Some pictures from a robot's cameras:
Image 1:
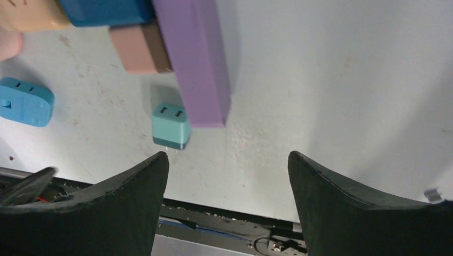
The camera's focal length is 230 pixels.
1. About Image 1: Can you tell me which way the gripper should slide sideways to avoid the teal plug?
right
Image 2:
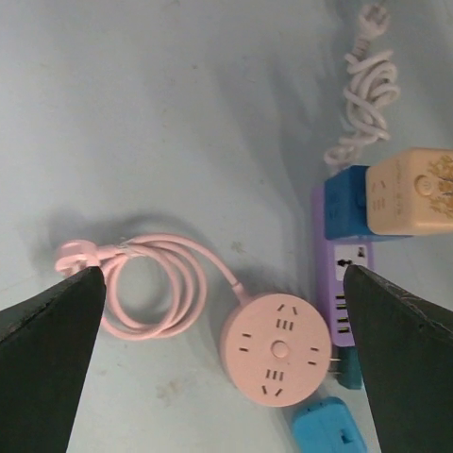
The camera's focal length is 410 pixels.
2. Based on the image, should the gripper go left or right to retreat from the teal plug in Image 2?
left
